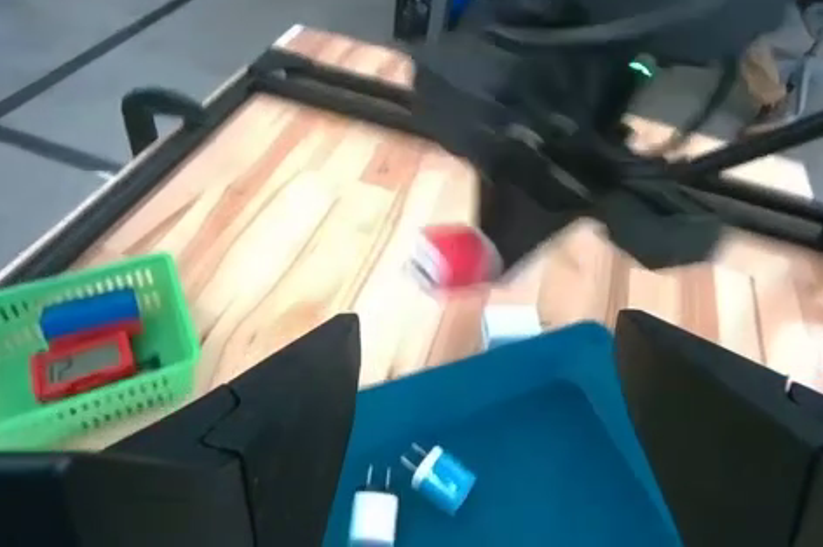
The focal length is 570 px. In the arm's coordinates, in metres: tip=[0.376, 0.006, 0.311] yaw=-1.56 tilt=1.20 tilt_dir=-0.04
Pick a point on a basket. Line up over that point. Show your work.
Basket: at (30, 424)
Going straight down, the gripper lands: below the image
Offset right in the image ≈ -0.239 m
Offset up in the image ≈ 0.117 m
Image right, in the arm's axes = (cos(yaw), sin(yaw)) = (cos(-1.56), sin(-1.56)) = (0.011, -1.000)
Image up, in the arm's axes = (-sin(yaw), cos(yaw)) = (1.000, 0.011)
Move = offset right · image right + offset up · image up = -0.239 · (0.011, -1.000) + 0.117 · (1.000, 0.011) = (0.114, 0.240) m
Target = tip + move = (0.376, 0.006) + (0.114, 0.240) = (0.490, 0.246) m
Length of the move = √(0.114² + 0.240²) = 0.266 m
Lined up already (within 0.02 m)? 0.266 ≥ 0.02, so no
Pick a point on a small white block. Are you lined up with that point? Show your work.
Small white block: at (511, 321)
Going straight down, the gripper lands: below the image
Offset right in the image ≈ 0.086 m
Offset up in the image ≈ 0.252 m
Image right, in the arm's axes = (cos(yaw), sin(yaw)) = (cos(-1.56), sin(-1.56)) = (0.011, -1.000)
Image up, in the arm's axes = (-sin(yaw), cos(yaw)) = (1.000, 0.011)
Move = offset right · image right + offset up · image up = 0.086 · (0.011, -1.000) + 0.252 · (1.000, 0.011) = (0.253, -0.083) m
Target = tip + move = (0.376, 0.006) + (0.253, -0.083) = (0.629, -0.077) m
Length of the move = √(0.253² + (-0.083)²) = 0.266 m
Lined up (within 0.02 m)? 0.266 ≥ 0.02, so no
